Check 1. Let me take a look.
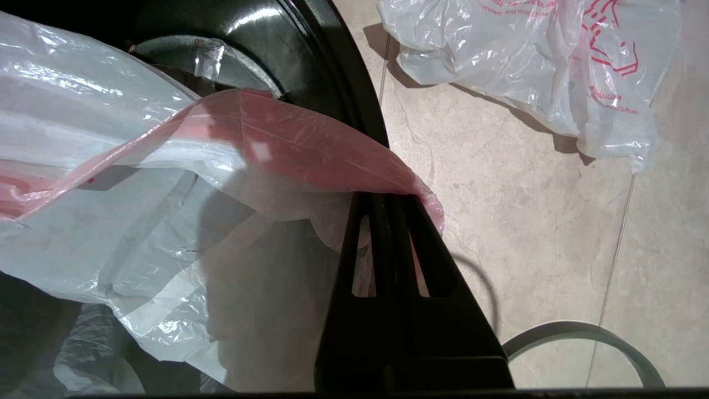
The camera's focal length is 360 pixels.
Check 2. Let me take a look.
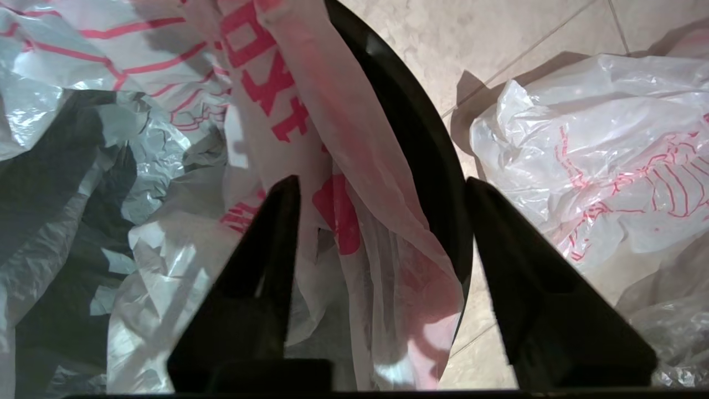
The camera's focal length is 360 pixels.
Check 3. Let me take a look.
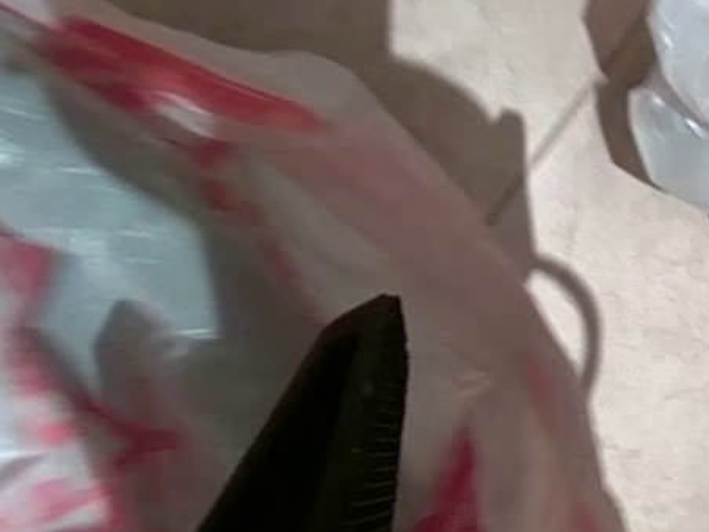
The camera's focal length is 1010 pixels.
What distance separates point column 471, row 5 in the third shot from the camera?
0.427 metres

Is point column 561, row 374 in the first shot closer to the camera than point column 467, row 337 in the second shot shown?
yes

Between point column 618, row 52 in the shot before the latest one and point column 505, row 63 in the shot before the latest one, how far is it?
0.164 metres

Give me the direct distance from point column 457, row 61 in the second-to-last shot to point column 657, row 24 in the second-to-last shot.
0.284 metres

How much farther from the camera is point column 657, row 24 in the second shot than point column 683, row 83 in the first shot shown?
0.062 metres

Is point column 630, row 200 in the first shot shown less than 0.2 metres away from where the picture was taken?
no

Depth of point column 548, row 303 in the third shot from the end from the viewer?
0.424 metres

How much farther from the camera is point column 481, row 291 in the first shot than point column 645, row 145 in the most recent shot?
0.056 metres

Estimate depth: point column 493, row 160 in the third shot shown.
0.423 metres

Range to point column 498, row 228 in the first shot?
0.409 metres

